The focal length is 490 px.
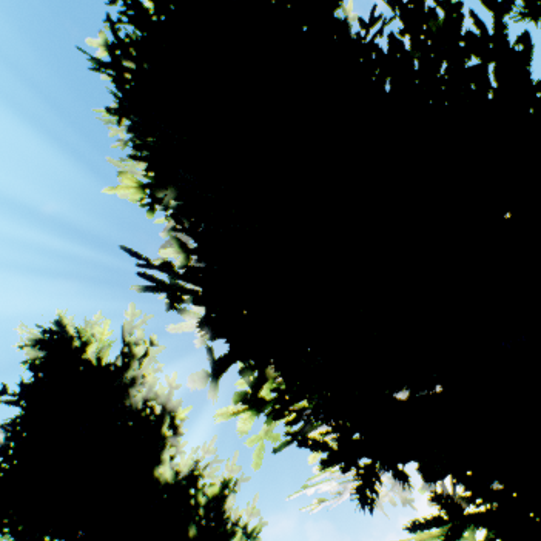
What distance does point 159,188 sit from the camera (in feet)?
16.0

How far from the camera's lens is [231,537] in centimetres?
692

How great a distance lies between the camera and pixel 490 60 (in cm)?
347

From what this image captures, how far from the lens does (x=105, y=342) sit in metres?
10.3

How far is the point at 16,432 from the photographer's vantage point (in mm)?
8088

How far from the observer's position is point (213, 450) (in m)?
8.81

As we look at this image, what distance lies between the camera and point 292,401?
3.71 m

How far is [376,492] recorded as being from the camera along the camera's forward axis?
1205mm
